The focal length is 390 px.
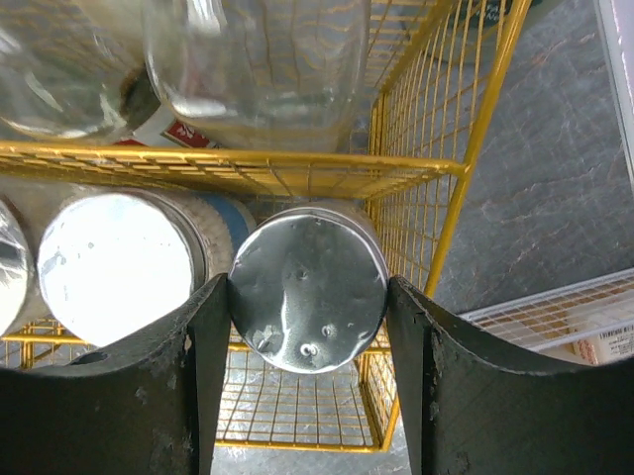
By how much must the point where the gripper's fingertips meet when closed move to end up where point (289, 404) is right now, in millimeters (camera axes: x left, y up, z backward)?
(20, -125, -184)

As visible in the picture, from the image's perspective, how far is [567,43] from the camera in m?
0.310

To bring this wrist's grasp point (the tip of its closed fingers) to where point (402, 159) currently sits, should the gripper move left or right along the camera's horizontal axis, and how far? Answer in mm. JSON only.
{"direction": "right", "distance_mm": 30}

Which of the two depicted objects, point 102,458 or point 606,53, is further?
point 606,53

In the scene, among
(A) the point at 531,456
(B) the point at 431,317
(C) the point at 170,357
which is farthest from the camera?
(B) the point at 431,317

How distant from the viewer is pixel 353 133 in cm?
30.6

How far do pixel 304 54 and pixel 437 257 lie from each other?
0.084 metres

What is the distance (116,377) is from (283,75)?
7.3 centimetres

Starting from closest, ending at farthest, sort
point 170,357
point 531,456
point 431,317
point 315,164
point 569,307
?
point 531,456 < point 170,357 < point 431,317 < point 315,164 < point 569,307

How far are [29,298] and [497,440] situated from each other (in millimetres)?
151

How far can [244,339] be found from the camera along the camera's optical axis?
0.441 feet

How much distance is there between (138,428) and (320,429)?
30.4 centimetres

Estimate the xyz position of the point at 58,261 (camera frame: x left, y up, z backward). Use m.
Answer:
(0.089, -0.008, -0.134)

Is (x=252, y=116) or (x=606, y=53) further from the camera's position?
(x=606, y=53)

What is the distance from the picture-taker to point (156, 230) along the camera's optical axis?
13.3 centimetres

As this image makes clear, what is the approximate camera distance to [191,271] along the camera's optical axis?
135 mm

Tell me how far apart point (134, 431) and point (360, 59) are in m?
0.091

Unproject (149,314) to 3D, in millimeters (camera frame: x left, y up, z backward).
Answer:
(59, -27, -136)

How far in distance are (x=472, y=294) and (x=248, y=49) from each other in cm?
29.5

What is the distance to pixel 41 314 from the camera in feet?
0.468

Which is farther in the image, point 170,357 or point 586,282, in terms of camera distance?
point 586,282

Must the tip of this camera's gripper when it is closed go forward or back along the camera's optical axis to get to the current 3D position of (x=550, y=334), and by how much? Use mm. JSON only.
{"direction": "forward", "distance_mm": 119}

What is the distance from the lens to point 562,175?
0.318 meters

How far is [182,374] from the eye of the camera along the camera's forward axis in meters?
0.087

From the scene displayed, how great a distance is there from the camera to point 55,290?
0.443 feet

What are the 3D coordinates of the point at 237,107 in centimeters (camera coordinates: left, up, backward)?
(2.1, 3.5, -10.3)

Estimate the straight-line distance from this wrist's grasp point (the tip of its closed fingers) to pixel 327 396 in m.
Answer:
0.219
